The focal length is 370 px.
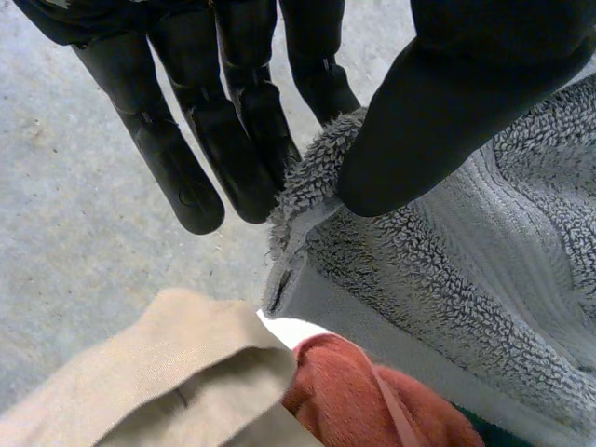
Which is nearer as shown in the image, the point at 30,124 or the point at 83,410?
the point at 83,410

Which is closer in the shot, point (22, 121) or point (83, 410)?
point (83, 410)

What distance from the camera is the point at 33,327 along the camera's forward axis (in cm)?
50.7

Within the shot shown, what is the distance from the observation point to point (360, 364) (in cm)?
24.9

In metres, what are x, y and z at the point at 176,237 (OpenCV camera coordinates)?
(-0.187, 0.016, 0.557)

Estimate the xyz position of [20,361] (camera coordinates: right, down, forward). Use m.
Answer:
(-0.388, 0.189, 0.505)

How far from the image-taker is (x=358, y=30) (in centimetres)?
62.1

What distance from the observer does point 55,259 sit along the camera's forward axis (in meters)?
0.508

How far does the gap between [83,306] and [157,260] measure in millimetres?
121

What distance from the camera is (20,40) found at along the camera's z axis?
47.2 cm

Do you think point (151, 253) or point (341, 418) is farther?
point (151, 253)

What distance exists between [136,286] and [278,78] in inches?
15.42

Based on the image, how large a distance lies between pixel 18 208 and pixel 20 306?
0.447ft

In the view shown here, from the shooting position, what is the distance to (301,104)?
602 mm

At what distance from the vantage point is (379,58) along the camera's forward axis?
0.638m

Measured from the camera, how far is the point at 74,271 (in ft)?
1.695

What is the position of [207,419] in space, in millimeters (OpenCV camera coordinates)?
(-39, 82, 154)

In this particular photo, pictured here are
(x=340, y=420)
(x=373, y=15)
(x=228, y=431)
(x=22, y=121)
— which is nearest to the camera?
(x=228, y=431)

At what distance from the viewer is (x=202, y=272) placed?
57.4 centimetres

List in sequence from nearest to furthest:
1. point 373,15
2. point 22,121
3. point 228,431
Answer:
point 228,431 < point 22,121 < point 373,15

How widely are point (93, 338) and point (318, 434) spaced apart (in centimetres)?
45.4

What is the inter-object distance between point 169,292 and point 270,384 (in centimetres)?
11.4

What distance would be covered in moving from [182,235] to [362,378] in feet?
1.311
